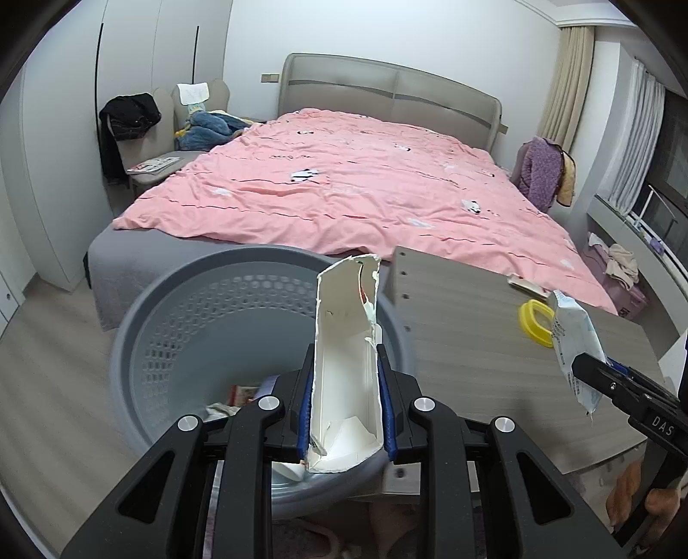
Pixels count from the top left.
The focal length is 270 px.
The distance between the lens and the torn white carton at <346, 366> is 3.8 inches.
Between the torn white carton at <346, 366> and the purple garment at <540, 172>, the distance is 71.7 inches.
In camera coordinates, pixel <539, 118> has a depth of 63.4 inches.
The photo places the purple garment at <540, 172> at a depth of 47.1 inches.
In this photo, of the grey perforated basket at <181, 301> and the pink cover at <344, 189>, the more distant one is the pink cover.
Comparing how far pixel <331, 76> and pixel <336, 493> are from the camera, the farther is pixel <331, 76>.
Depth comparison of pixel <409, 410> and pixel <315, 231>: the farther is pixel <315, 231>.
